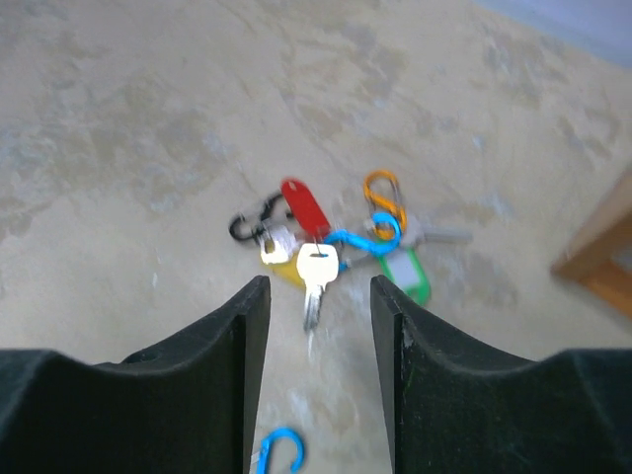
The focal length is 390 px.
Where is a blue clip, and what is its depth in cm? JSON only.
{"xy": [283, 432], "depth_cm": 20.9}
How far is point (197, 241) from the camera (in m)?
0.266
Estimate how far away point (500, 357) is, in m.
0.072
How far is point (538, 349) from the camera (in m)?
0.209
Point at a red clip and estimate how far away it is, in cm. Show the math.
Position in the image: (308, 212)
Opposite edges: (294, 214), (316, 201)
Size in the image = √((316 - 294)² + (214 - 201)²) = 26 px
True size ≈ 1.7 cm
Distance from the camera = focal length · true size / size in the image = 390 · 1.7 / 26 = 25.5 cm
